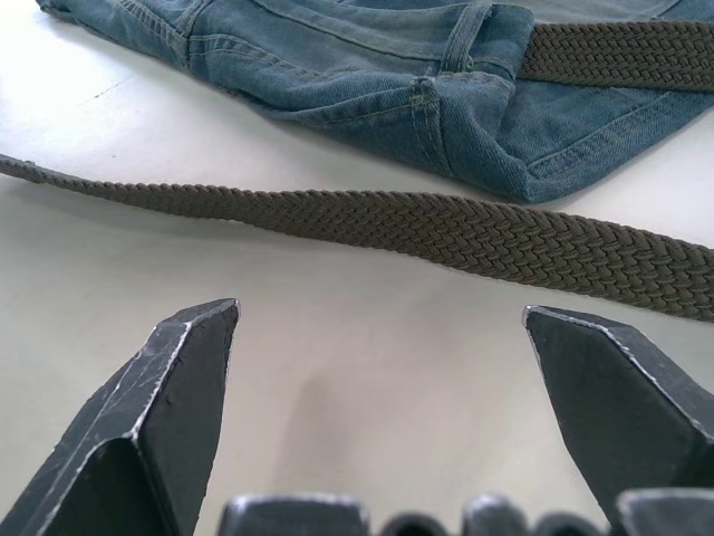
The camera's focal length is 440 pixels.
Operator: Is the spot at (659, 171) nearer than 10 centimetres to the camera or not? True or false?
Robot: false
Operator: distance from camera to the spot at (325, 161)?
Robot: approx. 19.8 centimetres
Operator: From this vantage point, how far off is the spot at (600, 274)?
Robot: approx. 13.8 centimetres
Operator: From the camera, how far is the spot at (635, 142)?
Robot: approx. 18.7 centimetres
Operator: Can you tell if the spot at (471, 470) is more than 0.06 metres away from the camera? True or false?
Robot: true
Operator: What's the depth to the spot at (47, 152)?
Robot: approx. 21.5 centimetres
